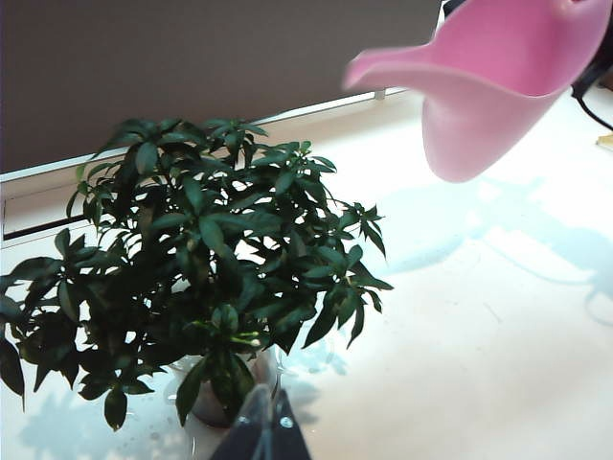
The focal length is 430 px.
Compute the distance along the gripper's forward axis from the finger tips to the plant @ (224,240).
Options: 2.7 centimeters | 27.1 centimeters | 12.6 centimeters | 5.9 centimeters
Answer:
12.6 centimeters
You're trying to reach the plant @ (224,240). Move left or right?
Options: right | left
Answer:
left
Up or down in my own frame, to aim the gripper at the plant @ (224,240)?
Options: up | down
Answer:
down
